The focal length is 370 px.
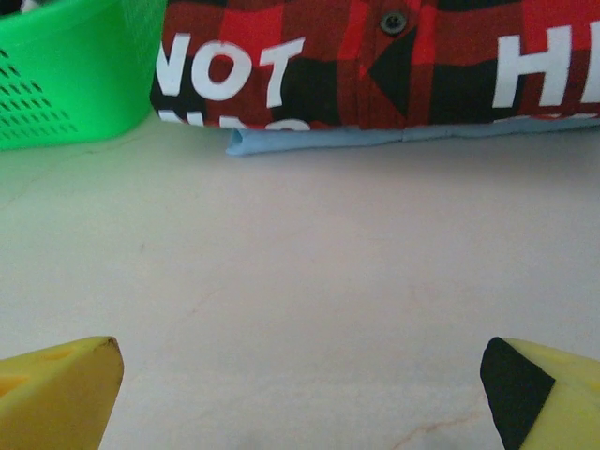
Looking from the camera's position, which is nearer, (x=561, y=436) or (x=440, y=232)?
(x=561, y=436)

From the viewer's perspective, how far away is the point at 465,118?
0.178 meters

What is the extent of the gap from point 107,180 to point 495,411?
0.788 ft

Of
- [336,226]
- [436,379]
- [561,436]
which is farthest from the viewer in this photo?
[336,226]

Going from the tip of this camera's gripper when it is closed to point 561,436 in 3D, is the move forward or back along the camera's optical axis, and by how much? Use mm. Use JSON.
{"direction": "back", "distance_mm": 26}

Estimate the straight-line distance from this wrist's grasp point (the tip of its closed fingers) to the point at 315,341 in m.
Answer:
0.065

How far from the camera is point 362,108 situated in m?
0.182

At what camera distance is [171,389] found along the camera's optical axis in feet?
0.503

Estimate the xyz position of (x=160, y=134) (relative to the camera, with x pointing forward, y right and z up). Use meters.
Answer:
(0.259, -0.097, 0.064)

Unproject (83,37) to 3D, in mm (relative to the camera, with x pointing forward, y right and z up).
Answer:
(206, -121, 106)

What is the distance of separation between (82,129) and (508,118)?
0.859 ft

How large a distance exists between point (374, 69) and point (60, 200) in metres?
0.206

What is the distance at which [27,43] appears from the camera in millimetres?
196

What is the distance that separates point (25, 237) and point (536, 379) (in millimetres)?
258

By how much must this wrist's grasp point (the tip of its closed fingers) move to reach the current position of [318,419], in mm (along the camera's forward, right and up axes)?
(45, 6, -40)

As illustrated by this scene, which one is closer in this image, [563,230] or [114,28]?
[563,230]

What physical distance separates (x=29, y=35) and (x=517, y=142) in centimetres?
27.1

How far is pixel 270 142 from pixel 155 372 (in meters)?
0.138

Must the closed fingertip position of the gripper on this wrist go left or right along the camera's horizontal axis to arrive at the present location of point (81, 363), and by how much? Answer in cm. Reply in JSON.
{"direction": "left", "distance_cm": 4.8}

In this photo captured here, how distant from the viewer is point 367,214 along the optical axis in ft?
0.629

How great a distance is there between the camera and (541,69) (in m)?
0.150

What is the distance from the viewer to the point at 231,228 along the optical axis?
0.656ft

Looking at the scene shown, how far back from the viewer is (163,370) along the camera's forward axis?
0.520ft

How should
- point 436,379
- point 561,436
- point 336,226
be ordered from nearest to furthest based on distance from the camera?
1. point 561,436
2. point 436,379
3. point 336,226

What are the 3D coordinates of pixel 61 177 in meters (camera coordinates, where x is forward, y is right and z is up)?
(0.247, -0.160, 0.032)

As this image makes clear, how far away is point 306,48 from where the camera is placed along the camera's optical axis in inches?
7.30

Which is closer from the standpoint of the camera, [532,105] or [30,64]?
[532,105]
